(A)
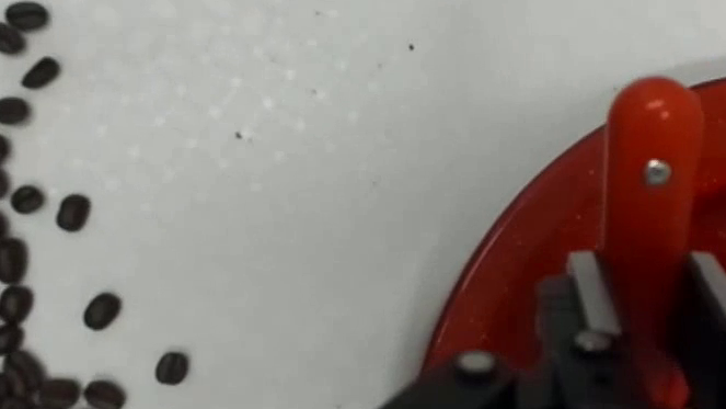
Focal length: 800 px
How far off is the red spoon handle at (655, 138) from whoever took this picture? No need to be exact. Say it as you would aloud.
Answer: six inches
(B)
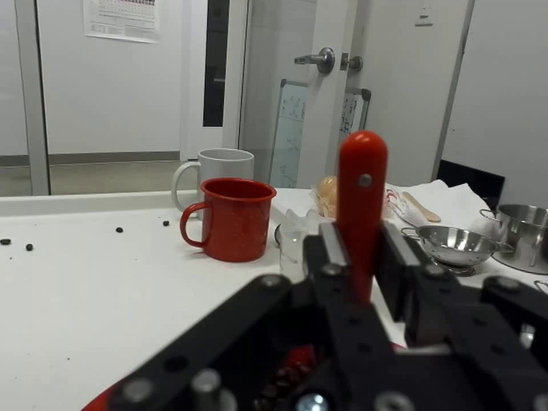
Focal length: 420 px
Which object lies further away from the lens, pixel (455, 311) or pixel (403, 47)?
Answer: pixel (403, 47)
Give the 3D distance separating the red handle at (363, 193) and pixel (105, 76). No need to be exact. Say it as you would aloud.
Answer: one hundred twenty-seven inches
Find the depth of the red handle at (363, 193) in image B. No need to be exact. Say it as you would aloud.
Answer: six inches
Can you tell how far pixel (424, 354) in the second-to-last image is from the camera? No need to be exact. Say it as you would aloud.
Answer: ten inches
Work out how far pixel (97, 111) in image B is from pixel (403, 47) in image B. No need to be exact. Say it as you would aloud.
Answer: ninety-six inches
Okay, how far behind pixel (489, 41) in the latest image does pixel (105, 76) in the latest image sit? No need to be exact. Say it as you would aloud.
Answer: seventy-eight inches
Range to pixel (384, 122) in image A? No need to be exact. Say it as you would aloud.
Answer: ten inches
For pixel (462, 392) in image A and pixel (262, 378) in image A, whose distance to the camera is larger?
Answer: pixel (262, 378) in image A
